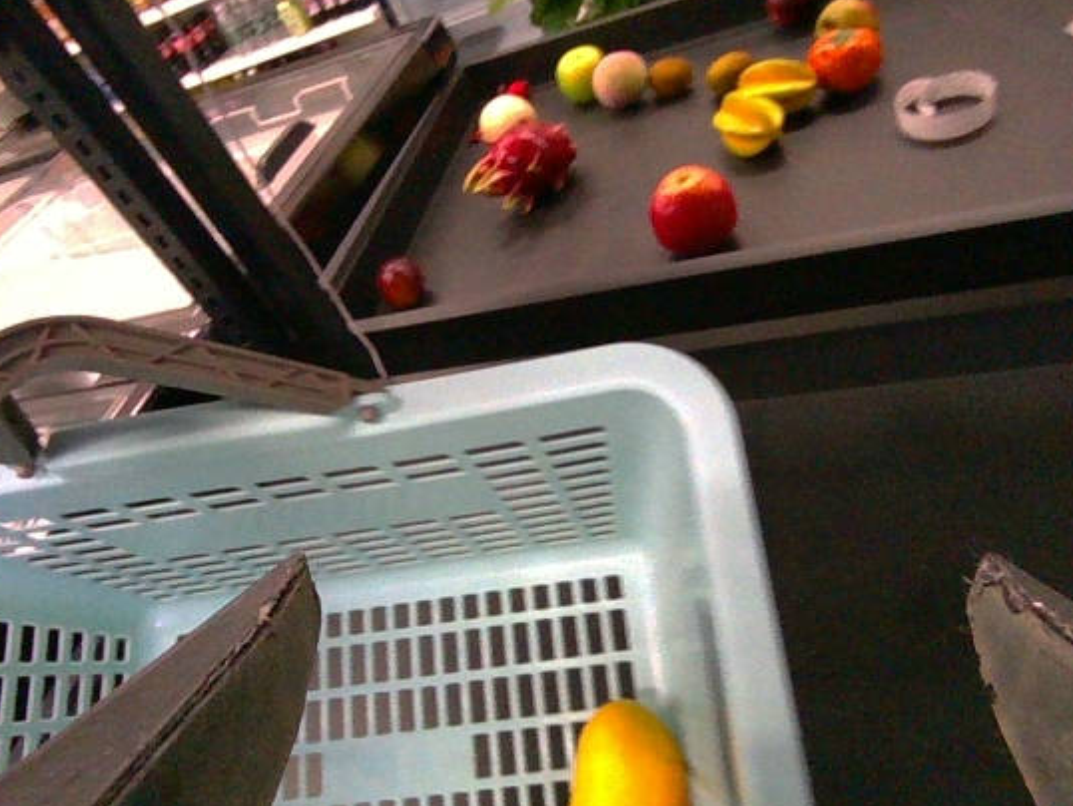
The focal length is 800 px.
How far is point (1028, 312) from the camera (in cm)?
58.9
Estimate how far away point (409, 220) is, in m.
1.137
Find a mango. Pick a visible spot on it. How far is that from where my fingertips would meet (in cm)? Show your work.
Where the fingertips would meet: at (623, 574), depth ≈ 10.0 cm
Mango: at (631, 787), depth ≈ 32.5 cm
Forward = object depth − fingertip depth = 32.5 − 10.0 = 22.5 cm
Right of the fingertips ≈ 2.1 cm
Down from the fingertips ≈ 13.8 cm
Total distance = √(forward² + right² + down²) = √(22.5² + 2.1² + 13.8²) = 26.5 cm
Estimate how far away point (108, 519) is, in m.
0.343
